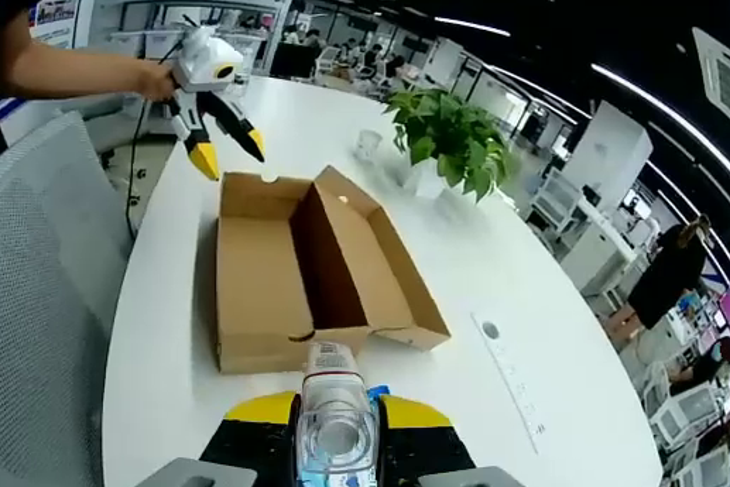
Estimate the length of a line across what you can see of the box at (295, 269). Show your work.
Actual size ≈ 31.6 cm
Opposite edges: (214, 274), (415, 262)
Size in pixels = √((415 - 214)² + (274 - 262)²) = 201 px
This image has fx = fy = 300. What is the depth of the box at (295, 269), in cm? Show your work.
Distance from the camera = focal length · actual size / size in pixels = 300 · 31.6 / 201 = 47.2 cm
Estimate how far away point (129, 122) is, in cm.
131.8
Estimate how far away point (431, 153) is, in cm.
68.0
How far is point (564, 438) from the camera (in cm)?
34.6
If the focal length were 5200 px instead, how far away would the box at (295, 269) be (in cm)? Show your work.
Distance from the camera = focal length · actual size / size in pixels = 5200 · 31.6 / 201 = 817.5 cm
